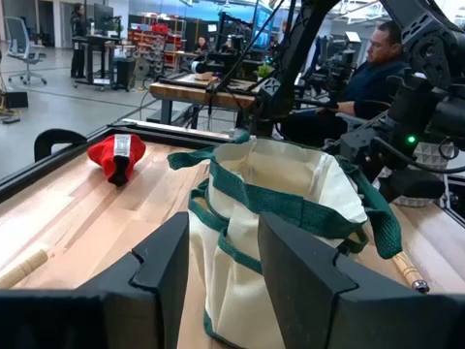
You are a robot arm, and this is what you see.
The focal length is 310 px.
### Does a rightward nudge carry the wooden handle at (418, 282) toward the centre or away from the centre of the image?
Away from the centre

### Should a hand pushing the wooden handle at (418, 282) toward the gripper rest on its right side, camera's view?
Yes

